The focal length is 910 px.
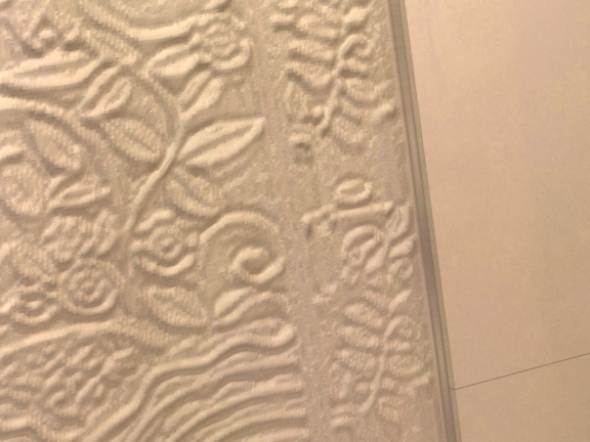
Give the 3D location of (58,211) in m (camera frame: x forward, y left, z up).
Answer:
(1.17, 0.31, 0.01)

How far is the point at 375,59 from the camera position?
4.37 ft

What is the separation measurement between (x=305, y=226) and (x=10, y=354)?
0.44 metres

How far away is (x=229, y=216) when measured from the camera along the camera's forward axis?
1.26 metres

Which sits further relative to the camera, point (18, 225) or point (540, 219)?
point (540, 219)

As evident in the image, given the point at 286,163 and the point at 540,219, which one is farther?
the point at 540,219

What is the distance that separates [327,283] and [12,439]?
483 millimetres

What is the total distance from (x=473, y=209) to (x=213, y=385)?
1.53 ft

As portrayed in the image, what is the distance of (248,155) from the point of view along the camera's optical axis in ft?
4.14

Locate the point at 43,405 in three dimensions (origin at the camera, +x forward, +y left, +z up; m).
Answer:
(1.16, 0.33, -0.24)

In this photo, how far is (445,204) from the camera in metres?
1.35

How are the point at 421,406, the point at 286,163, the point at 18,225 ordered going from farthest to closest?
the point at 421,406 → the point at 286,163 → the point at 18,225

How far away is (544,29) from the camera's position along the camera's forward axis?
1.41 meters

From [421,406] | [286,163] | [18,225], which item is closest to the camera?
[18,225]

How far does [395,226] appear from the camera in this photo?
1.35 meters

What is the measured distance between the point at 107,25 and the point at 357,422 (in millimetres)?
665

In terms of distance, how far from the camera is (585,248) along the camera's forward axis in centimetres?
145

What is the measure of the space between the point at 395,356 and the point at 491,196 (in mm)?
279

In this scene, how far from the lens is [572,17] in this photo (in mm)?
1428

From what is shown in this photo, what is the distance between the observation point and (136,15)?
1.20 m

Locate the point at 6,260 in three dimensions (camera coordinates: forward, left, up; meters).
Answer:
(1.14, 0.37, -0.05)

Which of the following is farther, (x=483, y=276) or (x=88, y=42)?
(x=483, y=276)

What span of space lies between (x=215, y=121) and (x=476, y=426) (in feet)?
1.99
